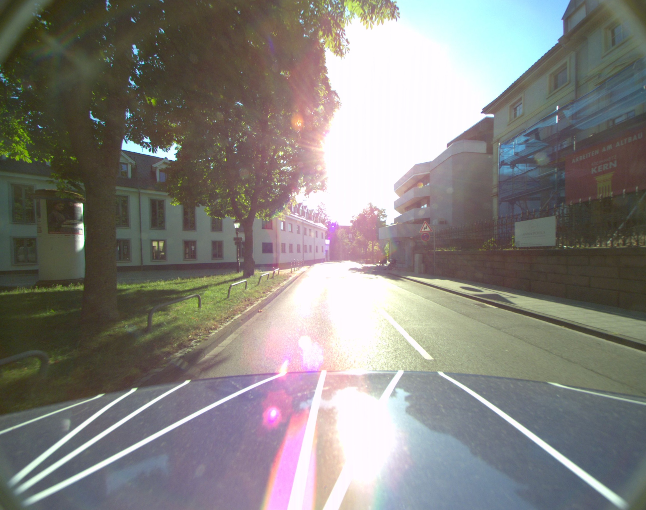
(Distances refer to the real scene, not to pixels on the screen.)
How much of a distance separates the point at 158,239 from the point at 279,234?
1211 cm

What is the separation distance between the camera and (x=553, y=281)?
724 cm

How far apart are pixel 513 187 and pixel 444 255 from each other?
480 cm

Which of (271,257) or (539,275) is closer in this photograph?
(539,275)

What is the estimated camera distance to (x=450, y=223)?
24092 millimetres

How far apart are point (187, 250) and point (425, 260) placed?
21.8 metres

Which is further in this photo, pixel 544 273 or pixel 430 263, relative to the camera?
pixel 430 263

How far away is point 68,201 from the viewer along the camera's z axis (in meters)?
8.62

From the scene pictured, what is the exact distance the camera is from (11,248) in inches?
610

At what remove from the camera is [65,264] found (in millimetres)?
9898

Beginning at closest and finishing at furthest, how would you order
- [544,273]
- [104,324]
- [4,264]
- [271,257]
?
1. [104,324]
2. [544,273]
3. [4,264]
4. [271,257]

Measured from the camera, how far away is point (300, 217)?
3419 centimetres

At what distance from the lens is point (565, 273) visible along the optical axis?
686 centimetres

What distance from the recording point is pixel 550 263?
729cm

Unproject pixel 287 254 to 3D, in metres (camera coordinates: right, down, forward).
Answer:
(-4.92, -0.37, 30.28)

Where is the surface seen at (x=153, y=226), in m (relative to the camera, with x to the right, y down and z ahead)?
(-15.34, -2.77, 20.43)

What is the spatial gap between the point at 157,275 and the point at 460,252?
68.3 ft

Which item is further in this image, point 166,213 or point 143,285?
point 166,213

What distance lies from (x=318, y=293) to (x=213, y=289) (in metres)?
4.33

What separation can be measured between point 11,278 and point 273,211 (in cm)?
1716

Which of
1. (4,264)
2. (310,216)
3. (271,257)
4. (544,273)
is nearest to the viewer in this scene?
(544,273)

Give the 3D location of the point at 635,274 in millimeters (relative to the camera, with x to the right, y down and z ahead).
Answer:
(7236, 396, 5272)

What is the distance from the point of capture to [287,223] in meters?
30.4
